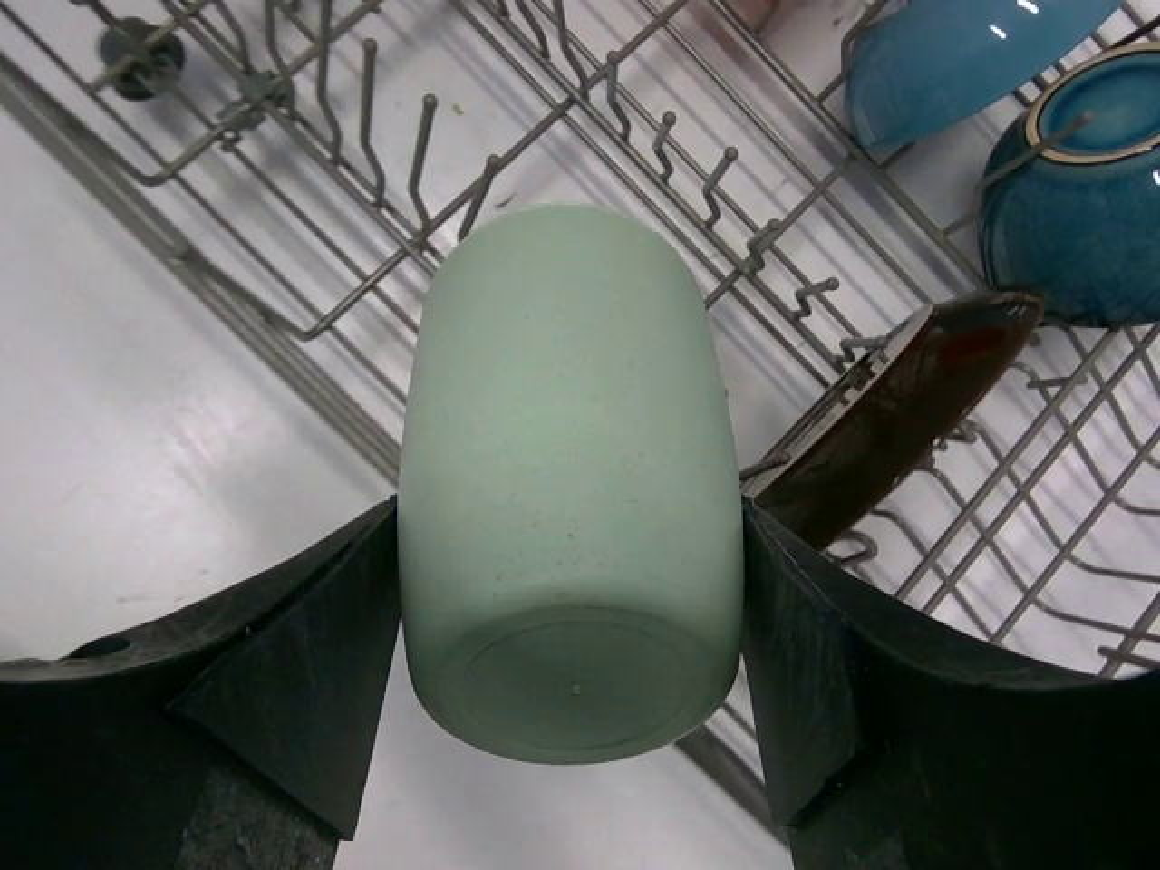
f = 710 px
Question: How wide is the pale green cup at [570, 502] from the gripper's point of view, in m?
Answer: 0.060 metres.

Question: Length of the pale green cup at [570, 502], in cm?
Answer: 11.3 centimetres.

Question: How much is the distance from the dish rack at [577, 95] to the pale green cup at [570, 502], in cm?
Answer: 27.6 centimetres.

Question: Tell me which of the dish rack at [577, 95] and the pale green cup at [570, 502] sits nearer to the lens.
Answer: The pale green cup.

